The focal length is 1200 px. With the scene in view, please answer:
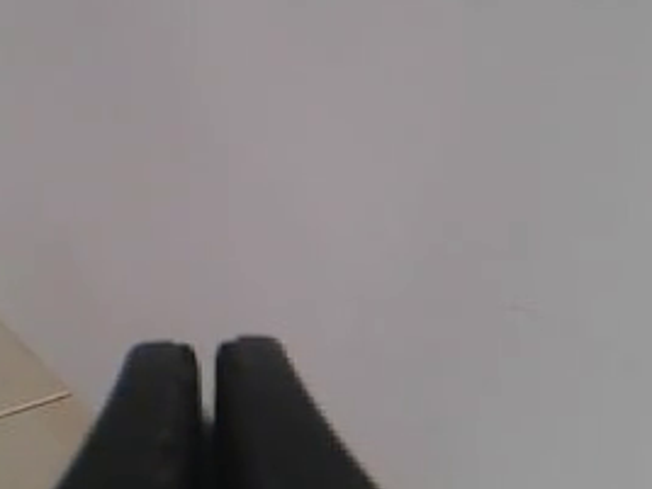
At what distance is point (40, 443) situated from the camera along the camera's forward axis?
116.5 centimetres

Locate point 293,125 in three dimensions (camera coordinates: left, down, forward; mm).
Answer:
(23, -85, 861)

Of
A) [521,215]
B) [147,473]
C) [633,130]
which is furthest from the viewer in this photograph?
[521,215]

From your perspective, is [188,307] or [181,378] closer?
[181,378]

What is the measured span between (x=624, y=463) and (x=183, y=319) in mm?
436

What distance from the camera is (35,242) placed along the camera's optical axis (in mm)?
1232

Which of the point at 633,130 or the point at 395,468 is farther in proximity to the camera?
the point at 395,468

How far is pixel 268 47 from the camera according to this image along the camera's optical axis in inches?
33.89

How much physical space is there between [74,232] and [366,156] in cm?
44.7

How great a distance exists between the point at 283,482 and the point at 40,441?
1.125m

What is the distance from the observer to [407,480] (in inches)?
33.95

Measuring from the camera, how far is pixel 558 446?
748 mm

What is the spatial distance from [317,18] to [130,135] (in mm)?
287

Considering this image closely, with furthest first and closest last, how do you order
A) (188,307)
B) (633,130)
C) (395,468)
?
1. (188,307)
2. (395,468)
3. (633,130)

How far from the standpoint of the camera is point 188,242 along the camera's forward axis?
1.005 m

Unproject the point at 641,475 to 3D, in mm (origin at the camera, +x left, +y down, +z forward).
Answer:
(-170, 124, 708)

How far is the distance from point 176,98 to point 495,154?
1.104 feet

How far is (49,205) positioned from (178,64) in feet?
0.996

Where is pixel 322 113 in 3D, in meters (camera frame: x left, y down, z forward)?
(0.002, -0.091, 0.835)

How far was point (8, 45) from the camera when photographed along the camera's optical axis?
3.883 ft

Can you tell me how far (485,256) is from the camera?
753 millimetres

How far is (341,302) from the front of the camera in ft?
2.855

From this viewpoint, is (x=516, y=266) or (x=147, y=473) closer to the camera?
(x=147, y=473)
